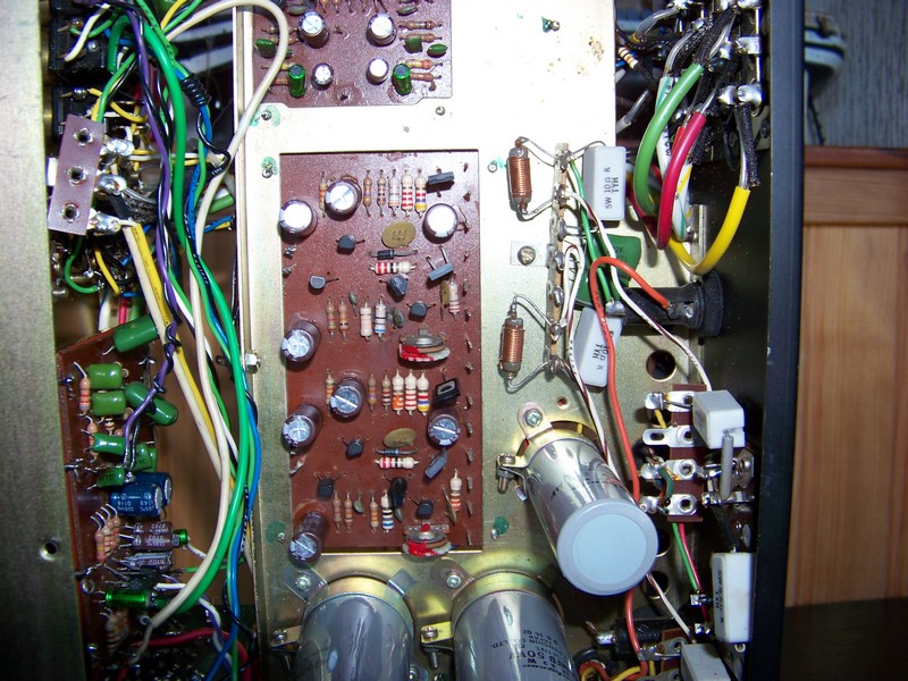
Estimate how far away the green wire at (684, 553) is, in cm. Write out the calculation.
Endpoints: (676, 522), (695, 592)
Physical size: about 2.0 cm
Size in pixels = sqrt((695 - 676)^2 + (592 - 522)^2) = 73 px
Focal length: about 940 px
Depth = focal length * physical size / size in pixels = 940 * 2.0 / 73 = 25.8 cm
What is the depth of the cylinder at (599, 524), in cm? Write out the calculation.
Endpoints: (557, 438), (626, 591)
Physical size: about 4.8 cm
Size in pixels = sqrt((626 - 557)^2 + (591 - 438)^2) = 168 px
Depth = focal length * physical size / size in pixels = 940 * 4.8 / 168 = 26.9 cm
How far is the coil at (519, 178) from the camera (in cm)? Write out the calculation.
Endpoints: (517, 142), (522, 213)
Physical size: about 2.1 cm
Size in pixels = sqrt((522 - 517)^2 + (213 - 142)^2) = 71 px
Depth = focal length * physical size / size in pixels = 940 * 2.1 / 71 = 27.8 cm
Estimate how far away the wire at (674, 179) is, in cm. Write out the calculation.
Endpoints: (698, 111), (657, 245)
Physical size: about 3.8 cm
Size in pixels = sqrt((698 - 657)^2 + (245 - 111)^2) = 140 px
Depth = focal length * physical size / size in pixels = 940 * 3.8 / 140 = 25.5 cm
